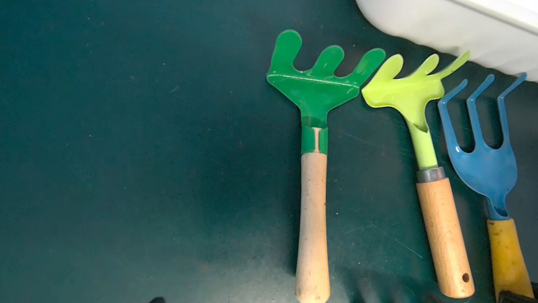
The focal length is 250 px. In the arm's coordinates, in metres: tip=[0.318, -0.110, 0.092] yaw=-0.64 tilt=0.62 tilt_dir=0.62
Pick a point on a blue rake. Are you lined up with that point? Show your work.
Blue rake: at (487, 169)
Spot straight below the gripper: (270, 239)
Gap right in the picture ≈ 0.175 m
Gap up in the picture ≈ 0.046 m
Picture right, in the arm's axes = (cos(yaw), sin(yaw)) = (cos(-0.64), sin(-0.64)) = (0.802, -0.597)
Picture up, in the arm's axes = (-sin(yaw), cos(yaw)) = (0.597, 0.802)
Move = gap right × picture right + gap up × picture up = 0.175 × (0.802, -0.597) + 0.046 × (0.597, 0.802) = (0.168, -0.068) m
Target = tip + move = (0.318, -0.110) + (0.168, -0.068) = (0.486, -0.178) m
Length of the move = √(0.168² + (-0.068)²) = 0.181 m
Lined up (within 0.02 m)? 0.181 ≥ 0.02, so no
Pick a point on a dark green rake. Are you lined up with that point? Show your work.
Dark green rake: at (313, 216)
Spot straight below the gripper: (270, 239)
Gap right in the picture ≈ 0.024 m
Gap up in the picture ≈ 0.016 m
Picture right, in the arm's axes = (cos(yaw), sin(yaw)) = (cos(-0.64), sin(-0.64)) = (0.802, -0.597)
Picture up, in the arm's axes = (-sin(yaw), cos(yaw)) = (0.597, 0.802)
Move = gap right × picture right + gap up × picture up = 0.024 × (0.802, -0.597) + 0.016 × (0.597, 0.802) = (0.029, -0.001) m
Target = tip + move = (0.318, -0.110) + (0.029, -0.001) = (0.347, -0.111) m
Length of the move = √(0.029² + (-0.001)²) = 0.029 m
Lined up (within 0.02 m)? 0.029 ≥ 0.02, so no
